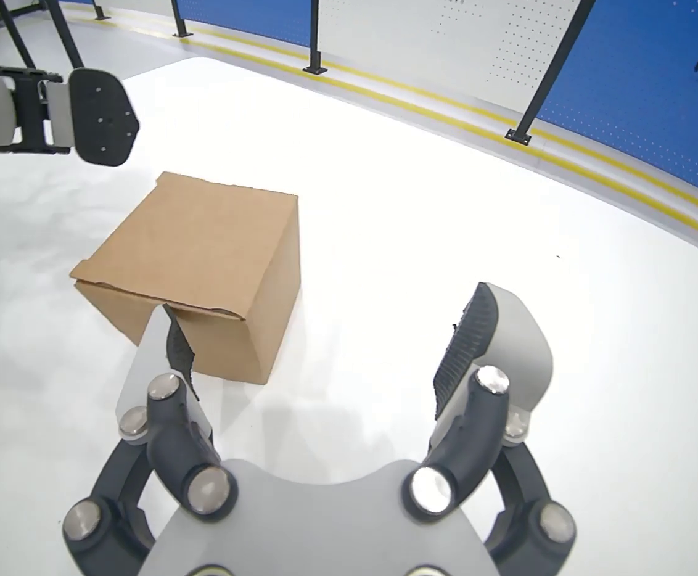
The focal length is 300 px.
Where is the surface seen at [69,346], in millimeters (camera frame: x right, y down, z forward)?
(-191, 41, 187)

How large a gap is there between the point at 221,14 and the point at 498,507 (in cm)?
302.4

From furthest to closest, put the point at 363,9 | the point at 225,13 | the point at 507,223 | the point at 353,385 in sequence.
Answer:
the point at 225,13 > the point at 363,9 > the point at 507,223 > the point at 353,385

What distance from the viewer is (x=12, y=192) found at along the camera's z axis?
0.853ft

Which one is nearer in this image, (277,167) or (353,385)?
(353,385)

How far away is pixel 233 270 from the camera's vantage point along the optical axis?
0.445 feet

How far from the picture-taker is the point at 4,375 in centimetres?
17.0

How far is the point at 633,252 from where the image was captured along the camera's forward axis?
309 mm

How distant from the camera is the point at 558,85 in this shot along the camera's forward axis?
4.897 feet

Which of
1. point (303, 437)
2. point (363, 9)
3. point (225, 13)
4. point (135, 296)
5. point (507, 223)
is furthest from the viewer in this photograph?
point (225, 13)

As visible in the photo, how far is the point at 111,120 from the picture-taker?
0.182 meters

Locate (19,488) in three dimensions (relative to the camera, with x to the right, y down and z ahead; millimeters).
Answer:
(-178, 109, 140)

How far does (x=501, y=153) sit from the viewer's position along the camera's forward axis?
162.7cm

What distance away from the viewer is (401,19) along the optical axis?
160.0cm

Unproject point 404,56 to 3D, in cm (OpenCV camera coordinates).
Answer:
(33.0, -139.3, 173.7)

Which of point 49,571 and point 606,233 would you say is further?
point 606,233

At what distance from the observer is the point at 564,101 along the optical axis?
1.535 meters

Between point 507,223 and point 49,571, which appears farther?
point 507,223

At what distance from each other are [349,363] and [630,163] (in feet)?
7.343

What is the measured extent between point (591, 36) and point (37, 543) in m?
2.170

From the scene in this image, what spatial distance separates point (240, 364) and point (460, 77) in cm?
210.8

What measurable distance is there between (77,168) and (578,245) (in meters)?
0.532

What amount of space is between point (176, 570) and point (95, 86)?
25.3cm
